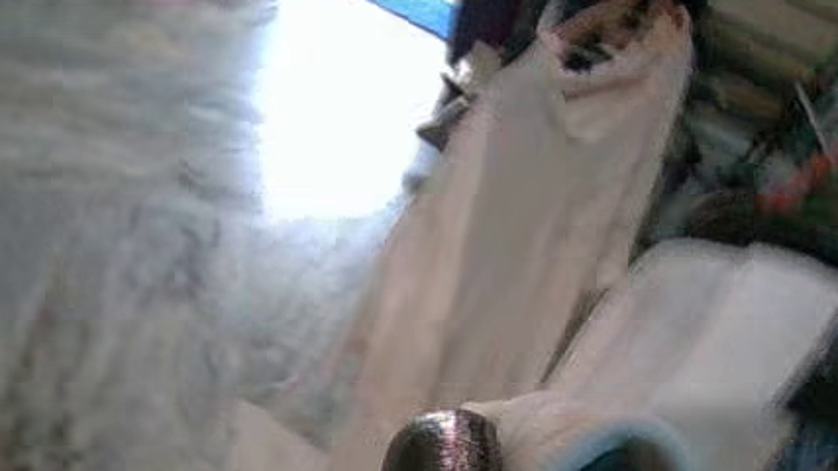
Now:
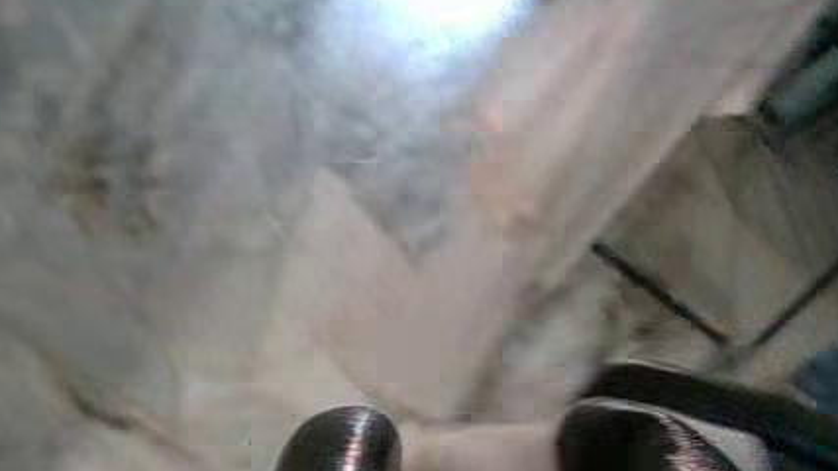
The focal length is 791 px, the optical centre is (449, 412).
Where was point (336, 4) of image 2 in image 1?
[228, 248]
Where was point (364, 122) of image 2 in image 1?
[274, 348]
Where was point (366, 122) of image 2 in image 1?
[276, 347]
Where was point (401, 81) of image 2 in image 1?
[302, 301]
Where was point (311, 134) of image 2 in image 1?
[224, 372]
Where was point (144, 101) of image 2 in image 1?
[56, 381]
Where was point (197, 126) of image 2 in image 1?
[112, 392]
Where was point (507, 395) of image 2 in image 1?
out of view
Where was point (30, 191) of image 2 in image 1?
out of view
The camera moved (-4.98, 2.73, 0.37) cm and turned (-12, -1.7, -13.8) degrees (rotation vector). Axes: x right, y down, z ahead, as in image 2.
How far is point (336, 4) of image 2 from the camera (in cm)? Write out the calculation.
In image 1: (228, 248)
Lens distortion: small
Corrected for the turn = (228, 248) rotated by (12, 1.7, 13.8) degrees = (306, 18)
Parallax in x = 306 − 336 = -30 px
Pixels from centre = 306 − 449 = -143 px
Depth = (focal length × move right − pixels from centre × move ahead) / parallax = (791 × (-4.98) − (-143) × 0.37) / (-30) = (-3939.18 − (-52.91)) / (-30) = -3886.27 / (-30) = 129.5 cm
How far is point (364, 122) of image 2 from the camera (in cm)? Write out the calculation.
In image 1: (274, 348)
Lens distortion: small
Corrected for the turn = (274, 348) rotated by (12, 1.7, 13.8) degrees = (332, 139)
Parallax in x = 332 − 364 = -32 px
Pixels from centre = 332 − 449 = -117 px
Depth = (focal length × move right − pixels from centre × move ahead) / parallax = (791 × (-4.98) − (-117) × 0.37) / (-32) = (-3939.18 − (-43.29)) / (-32) = -3895.89 / (-32) = 121.7 cm
